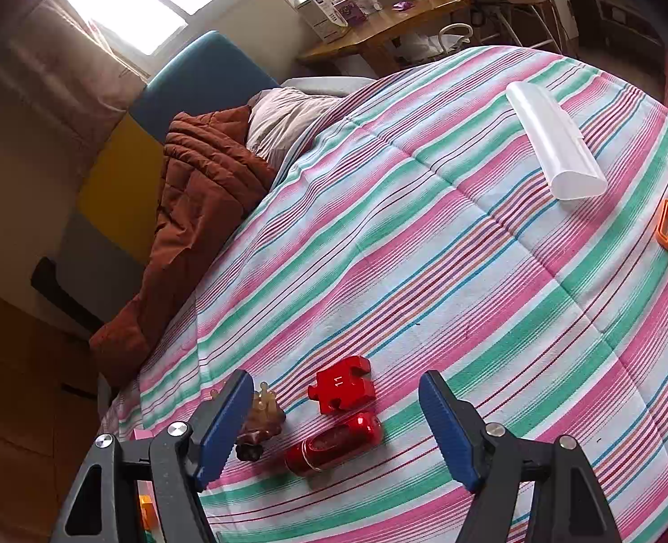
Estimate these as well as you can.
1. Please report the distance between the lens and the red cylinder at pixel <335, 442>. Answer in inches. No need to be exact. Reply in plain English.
The depth of the red cylinder at pixel <335, 442> is 6 in.
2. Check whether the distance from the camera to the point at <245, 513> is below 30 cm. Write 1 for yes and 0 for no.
1
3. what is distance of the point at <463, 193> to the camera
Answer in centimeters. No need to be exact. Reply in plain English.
The point at <463, 193> appears at a camera distance of 20 cm.
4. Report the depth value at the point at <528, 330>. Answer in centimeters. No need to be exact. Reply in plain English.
The z-distance from the camera to the point at <528, 330> is 13 cm.
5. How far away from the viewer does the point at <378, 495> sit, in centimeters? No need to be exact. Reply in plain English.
In this image, the depth of the point at <378, 495> is roughly 13 cm.
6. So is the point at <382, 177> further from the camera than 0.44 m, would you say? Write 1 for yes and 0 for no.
0
